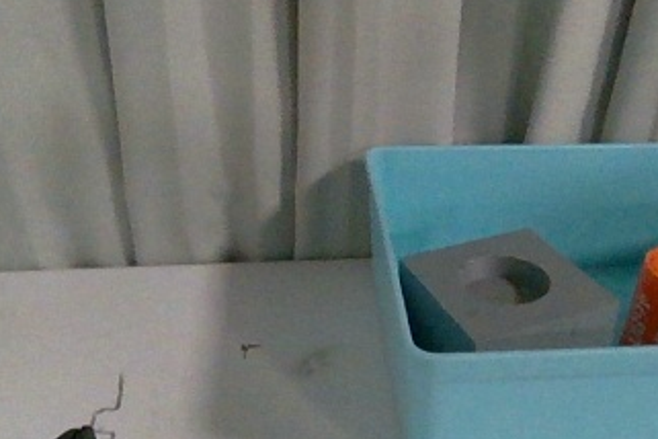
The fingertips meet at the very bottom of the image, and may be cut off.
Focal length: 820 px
Operator: Fingertips to the recessed cube at (503, 292): how far?
Robot: Roughly 15.0 inches
Operator: Fingertips to the blue box at (550, 421): how far?
Robot: Roughly 12.4 inches
